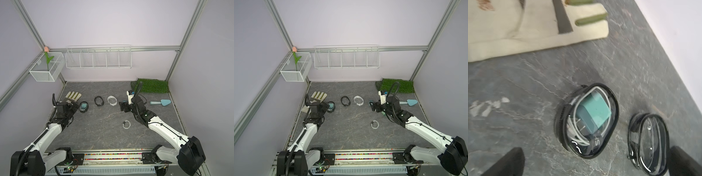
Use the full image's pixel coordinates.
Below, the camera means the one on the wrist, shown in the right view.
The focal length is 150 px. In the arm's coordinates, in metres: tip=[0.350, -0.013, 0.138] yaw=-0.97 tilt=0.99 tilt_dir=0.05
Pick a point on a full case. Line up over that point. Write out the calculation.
Full case: pixel (589, 120)
Spot straight below the gripper: (532, 141)
Offset right in the image: about 0.063 m
Offset up in the image: about 0.023 m
Image right, in the arm's axes = (cos(yaw), sin(yaw)) = (cos(-0.97), sin(-0.97)) = (0.565, -0.825)
Image up, in the arm's axes = (-sin(yaw), cos(yaw)) = (0.825, 0.565)
Move = offset right * image right + offset up * image up = 0.063 * (0.565, -0.825) + 0.023 * (0.825, 0.565) = (0.055, -0.039) m
Goal = tip + move = (0.350, -0.013) + (0.055, -0.039) = (0.405, -0.052) m
Length of the move = sqrt(0.055^2 + (-0.039)^2) = 0.067 m
Already lined up (within 0.02 m)? 0.067 >= 0.02, so no
